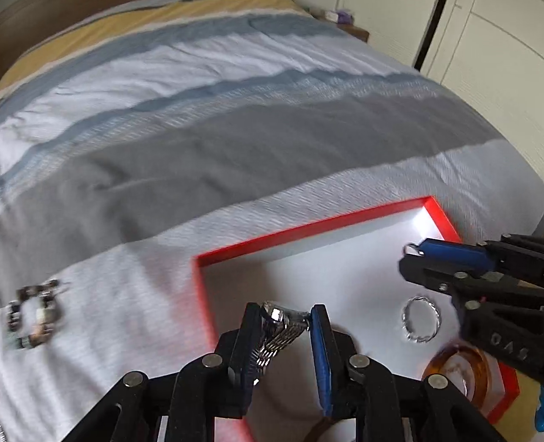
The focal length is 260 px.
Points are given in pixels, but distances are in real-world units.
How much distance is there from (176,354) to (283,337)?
0.290 ft

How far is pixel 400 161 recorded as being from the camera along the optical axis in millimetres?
286

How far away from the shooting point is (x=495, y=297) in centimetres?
8.4

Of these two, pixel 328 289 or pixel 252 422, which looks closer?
pixel 252 422

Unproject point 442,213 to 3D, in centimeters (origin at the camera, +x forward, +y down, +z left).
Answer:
(19.4, -1.0, -14.9)

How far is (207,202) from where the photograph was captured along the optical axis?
22.8cm

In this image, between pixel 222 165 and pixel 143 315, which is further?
pixel 222 165

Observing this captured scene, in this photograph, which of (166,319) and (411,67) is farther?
(411,67)

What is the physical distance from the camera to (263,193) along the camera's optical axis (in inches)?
9.37

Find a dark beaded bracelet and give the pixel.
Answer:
(32, 316)

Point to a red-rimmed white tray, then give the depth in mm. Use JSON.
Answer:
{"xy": [309, 235], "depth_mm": 187}

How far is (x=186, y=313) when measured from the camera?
0.17m

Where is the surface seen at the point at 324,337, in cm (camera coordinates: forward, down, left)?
(8.7, 4.2, -1.9)

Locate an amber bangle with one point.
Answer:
(459, 371)

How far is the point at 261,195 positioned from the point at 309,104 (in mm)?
192

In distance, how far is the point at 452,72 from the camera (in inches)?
37.21

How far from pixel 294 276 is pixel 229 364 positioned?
124 millimetres

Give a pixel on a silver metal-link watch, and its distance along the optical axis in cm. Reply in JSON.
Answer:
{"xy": [275, 332], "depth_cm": 11.2}

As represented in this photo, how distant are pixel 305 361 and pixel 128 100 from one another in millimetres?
430

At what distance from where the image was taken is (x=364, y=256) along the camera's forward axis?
0.21 m

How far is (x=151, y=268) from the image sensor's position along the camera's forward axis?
0.19 metres

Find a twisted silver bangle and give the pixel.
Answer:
[421,319]
